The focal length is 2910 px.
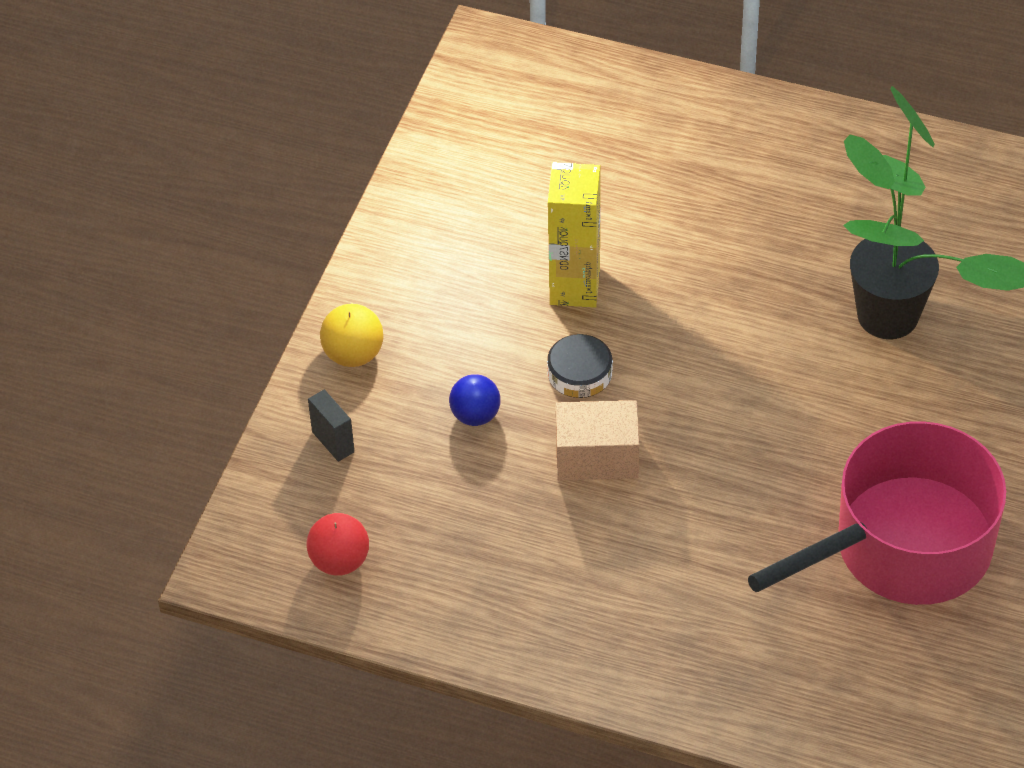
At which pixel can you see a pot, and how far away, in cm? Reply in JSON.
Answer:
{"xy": [911, 515], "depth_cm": 367.4}

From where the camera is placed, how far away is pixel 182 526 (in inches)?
187.05

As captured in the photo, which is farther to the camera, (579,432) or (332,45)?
(332,45)

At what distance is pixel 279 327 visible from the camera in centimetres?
500.2

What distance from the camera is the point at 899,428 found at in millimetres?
3628

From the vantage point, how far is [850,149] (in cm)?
366.1

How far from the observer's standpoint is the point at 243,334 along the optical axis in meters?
4.994

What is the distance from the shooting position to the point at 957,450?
3.642 meters

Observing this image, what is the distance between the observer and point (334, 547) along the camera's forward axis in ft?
11.778

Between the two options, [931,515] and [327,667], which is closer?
[931,515]

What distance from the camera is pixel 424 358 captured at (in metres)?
3.851

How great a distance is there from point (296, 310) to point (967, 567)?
1.772 metres

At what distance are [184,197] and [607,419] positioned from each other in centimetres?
169.7

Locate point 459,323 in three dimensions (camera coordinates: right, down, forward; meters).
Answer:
(-0.070, -0.081, 3.886)

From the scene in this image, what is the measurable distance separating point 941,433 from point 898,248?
0.988 feet

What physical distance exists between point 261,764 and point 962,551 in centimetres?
138.9

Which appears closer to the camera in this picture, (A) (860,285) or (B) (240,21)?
(A) (860,285)

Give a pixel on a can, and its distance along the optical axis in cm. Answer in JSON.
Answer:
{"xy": [579, 366], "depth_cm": 379.2}

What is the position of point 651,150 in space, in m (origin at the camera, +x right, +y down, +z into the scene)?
(0.195, -0.326, 4.068)
